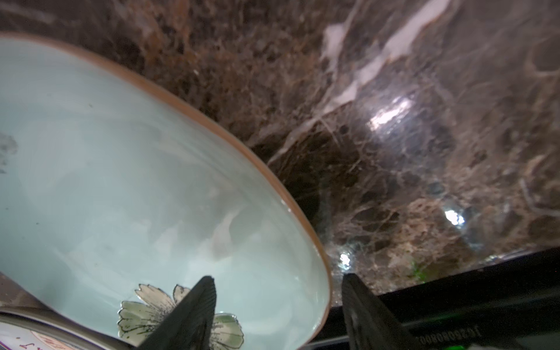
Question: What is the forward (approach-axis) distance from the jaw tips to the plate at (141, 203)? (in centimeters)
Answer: 2.0

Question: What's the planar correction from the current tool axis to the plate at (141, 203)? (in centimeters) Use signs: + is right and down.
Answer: [-6.8, -3.1]

